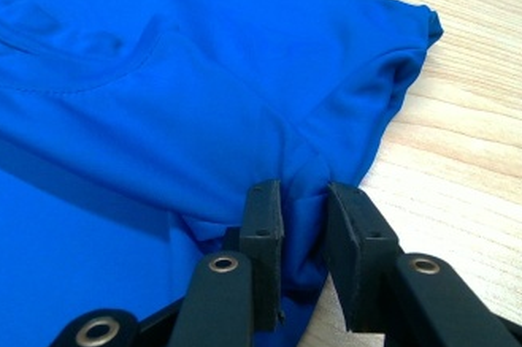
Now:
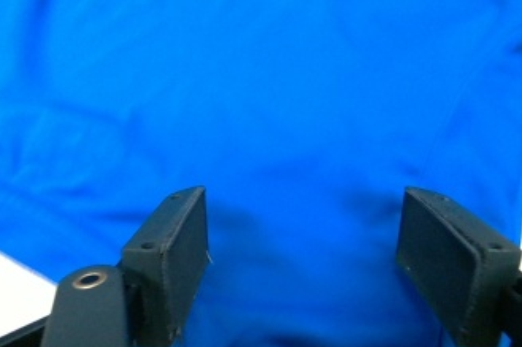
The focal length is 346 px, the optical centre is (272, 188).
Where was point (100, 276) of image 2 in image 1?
on the gripper
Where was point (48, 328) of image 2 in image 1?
on the gripper
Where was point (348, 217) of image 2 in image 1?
hidden
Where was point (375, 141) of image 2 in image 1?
hidden
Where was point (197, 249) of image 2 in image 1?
on the gripper
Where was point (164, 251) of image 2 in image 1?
on the gripper
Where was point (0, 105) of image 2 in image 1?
out of view
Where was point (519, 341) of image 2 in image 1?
on the gripper
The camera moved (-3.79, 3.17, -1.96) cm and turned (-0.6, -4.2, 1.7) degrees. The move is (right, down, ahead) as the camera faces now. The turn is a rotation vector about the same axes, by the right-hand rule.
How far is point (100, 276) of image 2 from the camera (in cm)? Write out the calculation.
Match in image 1: it moves with the camera, so can't triangulate
Depth ≈ 6.5 cm
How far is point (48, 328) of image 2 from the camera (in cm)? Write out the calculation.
Match in image 1: it moves with the camera, so can't triangulate
Depth ≈ 5.2 cm
